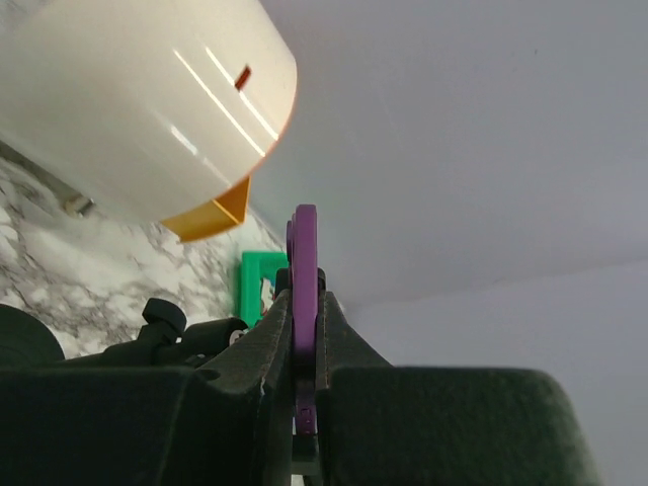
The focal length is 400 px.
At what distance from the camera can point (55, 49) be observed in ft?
0.750

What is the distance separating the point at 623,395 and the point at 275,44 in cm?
90.0

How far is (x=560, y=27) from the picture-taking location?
1.519 feet

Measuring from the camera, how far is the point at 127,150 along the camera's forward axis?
289mm

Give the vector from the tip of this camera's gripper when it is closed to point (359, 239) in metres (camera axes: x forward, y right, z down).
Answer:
(0.694, 0.076, -0.037)

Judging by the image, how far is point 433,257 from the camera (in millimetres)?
900

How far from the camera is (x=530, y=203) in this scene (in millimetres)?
730

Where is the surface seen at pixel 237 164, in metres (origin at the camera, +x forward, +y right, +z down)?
(0.324, -0.074, -0.068)

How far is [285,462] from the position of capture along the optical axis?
0.084m

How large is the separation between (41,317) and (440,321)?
0.864 m

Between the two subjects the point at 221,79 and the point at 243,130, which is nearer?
the point at 221,79

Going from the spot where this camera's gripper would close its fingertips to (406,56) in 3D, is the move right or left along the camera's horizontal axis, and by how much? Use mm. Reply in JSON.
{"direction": "right", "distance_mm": 107}

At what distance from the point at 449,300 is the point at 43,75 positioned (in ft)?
3.154

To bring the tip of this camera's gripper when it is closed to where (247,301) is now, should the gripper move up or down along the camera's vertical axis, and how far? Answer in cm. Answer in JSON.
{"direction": "down", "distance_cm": 6.3}

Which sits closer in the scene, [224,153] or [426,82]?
[224,153]

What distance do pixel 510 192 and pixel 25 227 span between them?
0.706 m

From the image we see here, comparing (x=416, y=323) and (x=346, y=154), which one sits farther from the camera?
(x=416, y=323)

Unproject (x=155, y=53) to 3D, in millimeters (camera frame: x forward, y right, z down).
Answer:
(252, -110, -125)

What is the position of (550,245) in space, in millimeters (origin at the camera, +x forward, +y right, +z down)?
(844, 478, -5)

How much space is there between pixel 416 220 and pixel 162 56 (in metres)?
0.604

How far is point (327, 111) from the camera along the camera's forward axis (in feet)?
1.889

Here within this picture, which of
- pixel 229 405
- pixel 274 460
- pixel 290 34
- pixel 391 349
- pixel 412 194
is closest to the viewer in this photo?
pixel 229 405

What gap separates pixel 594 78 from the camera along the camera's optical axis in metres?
0.513

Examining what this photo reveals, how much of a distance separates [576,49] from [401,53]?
0.701ft

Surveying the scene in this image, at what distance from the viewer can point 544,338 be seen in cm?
89.2

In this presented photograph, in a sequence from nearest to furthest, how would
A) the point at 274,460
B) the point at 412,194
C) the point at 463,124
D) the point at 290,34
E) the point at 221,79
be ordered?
the point at 274,460, the point at 221,79, the point at 290,34, the point at 463,124, the point at 412,194

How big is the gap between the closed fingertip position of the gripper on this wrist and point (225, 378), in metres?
0.079
